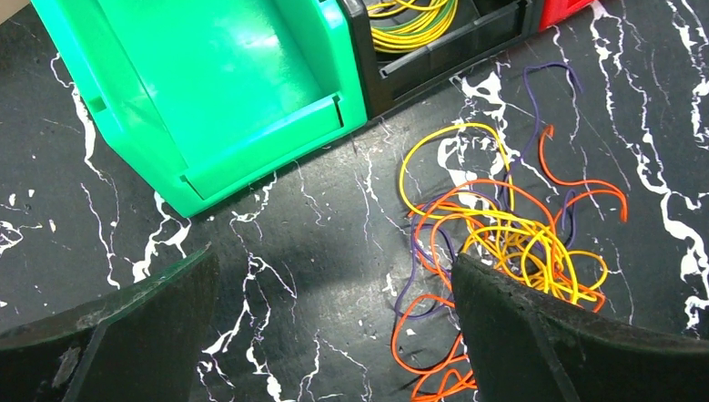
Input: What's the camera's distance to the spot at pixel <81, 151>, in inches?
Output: approximately 9.5 in
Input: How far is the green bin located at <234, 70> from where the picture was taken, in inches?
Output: approximately 9.8 in
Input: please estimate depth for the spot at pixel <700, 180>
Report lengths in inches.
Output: approximately 11.6 in
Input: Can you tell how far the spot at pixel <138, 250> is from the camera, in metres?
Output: approximately 0.244 m
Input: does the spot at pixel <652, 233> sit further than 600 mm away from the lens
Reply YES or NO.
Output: NO
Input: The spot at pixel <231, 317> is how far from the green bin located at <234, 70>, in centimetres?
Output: approximately 15.9 cm
